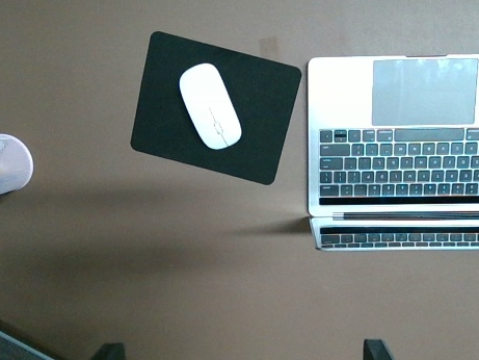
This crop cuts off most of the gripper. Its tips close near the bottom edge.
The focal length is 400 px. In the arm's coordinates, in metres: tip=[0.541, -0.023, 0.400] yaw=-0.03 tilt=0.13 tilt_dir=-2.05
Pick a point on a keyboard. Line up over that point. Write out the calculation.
Keyboard: pixel (404, 164)
Where the gripper would land: (281, 182)
Error right in the image ≈ 0.165 m
Error up in the image ≈ 0.024 m
Image right, in the arm's axes = (cos(yaw), sin(yaw)) = (cos(-0.03), sin(-0.03)) = (1.000, -0.030)
Image up, in the arm's axes = (-sin(yaw), cos(yaw)) = (0.030, 1.000)
Move = error right * image right + error up * image up = 0.165 * (1.000, -0.030) + 0.024 * (0.030, 1.000) = (0.166, 0.019) m
New position = tip + move = (0.541, -0.023) + (0.166, 0.019) = (0.707, -0.004) m
Length of the move = sqrt(0.166^2 + 0.019^2) = 0.167 m
Lined up to begin with (within 0.02 m)? 0.167 >= 0.02, so no
